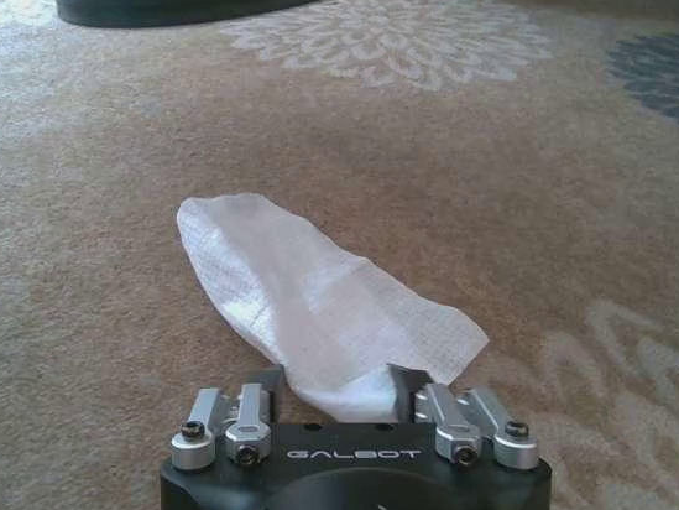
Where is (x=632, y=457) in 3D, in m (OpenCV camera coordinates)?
(0.137, 0.095, 0.230)

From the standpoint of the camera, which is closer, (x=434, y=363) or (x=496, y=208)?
(x=434, y=363)

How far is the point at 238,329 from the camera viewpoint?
10.47 inches

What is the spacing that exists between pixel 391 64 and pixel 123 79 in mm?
295

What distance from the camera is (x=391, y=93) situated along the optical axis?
20.05 inches

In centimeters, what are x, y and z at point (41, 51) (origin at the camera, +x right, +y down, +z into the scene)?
(-34.2, -23.4, 54.2)

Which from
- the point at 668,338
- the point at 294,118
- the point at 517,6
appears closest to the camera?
the point at 668,338

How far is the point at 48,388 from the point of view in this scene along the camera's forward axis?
231mm

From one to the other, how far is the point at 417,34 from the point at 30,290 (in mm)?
565

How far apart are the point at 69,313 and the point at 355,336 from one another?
6.42 inches

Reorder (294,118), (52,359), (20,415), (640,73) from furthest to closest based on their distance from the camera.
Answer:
(640,73), (294,118), (52,359), (20,415)

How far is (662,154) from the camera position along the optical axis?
44.9cm

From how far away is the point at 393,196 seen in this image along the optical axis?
1.227 feet

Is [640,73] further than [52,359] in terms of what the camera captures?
Yes

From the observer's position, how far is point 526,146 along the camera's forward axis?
0.444 metres

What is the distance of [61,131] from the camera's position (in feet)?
1.360

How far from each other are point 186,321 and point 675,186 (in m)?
0.399

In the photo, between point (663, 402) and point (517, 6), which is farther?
point (517, 6)

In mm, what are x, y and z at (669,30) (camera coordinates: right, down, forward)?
(465, -317, 716)

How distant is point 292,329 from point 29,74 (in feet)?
1.463

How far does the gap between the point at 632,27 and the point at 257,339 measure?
747mm

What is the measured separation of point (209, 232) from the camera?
0.304m

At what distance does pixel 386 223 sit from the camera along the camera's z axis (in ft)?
1.144
